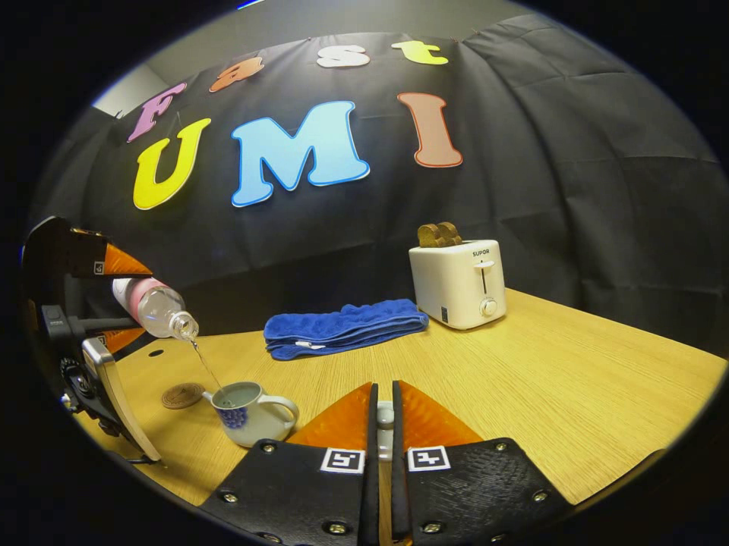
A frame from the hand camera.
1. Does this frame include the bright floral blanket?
nope
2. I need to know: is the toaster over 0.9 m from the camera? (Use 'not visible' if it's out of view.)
nope
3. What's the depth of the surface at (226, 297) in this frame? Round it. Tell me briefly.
0.61 m from the camera.
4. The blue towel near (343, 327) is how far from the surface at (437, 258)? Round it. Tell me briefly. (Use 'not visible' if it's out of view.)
0.24 m or so.
